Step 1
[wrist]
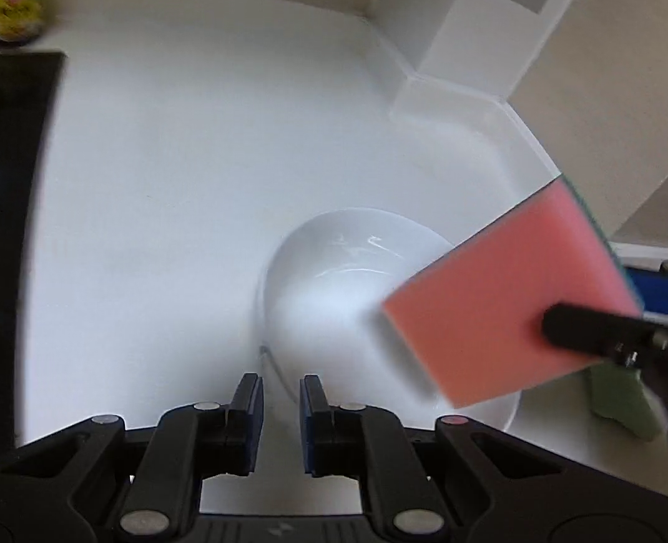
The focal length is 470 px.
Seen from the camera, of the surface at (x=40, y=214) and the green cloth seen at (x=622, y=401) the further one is the green cloth seen at (x=622, y=401).
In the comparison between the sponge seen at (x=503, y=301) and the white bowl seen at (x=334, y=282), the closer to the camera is the sponge.
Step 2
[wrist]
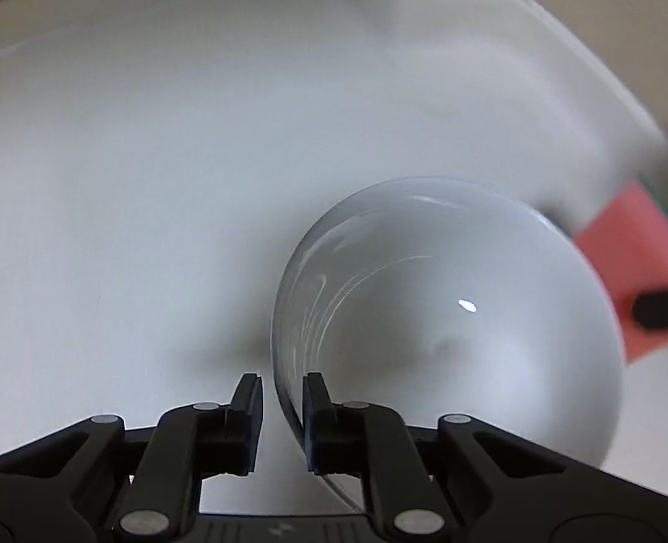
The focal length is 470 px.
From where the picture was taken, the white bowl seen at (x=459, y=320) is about 220 mm away.
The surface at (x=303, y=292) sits 190 mm from the camera.
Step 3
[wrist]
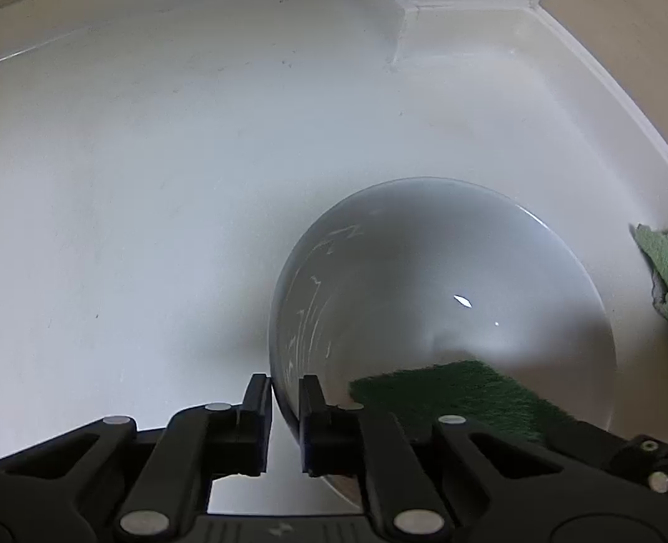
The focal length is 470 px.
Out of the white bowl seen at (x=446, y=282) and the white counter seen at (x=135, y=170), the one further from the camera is the white counter.
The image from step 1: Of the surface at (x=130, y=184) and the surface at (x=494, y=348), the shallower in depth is the surface at (x=494, y=348).
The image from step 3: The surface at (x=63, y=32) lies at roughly 346 mm from the camera.
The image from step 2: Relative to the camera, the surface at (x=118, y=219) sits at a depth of 270 mm.
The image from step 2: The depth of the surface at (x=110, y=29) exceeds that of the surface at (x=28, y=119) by 64 mm.
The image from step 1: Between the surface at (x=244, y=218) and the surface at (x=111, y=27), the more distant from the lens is the surface at (x=111, y=27).
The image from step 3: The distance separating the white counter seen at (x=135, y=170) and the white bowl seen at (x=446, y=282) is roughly 213 mm.
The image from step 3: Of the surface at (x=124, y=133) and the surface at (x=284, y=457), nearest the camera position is the surface at (x=284, y=457).
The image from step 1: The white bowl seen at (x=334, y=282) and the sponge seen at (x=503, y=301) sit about 117 mm from each other.
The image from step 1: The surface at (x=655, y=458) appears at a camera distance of 375 mm.
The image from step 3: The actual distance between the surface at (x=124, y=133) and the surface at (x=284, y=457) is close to 245 mm.
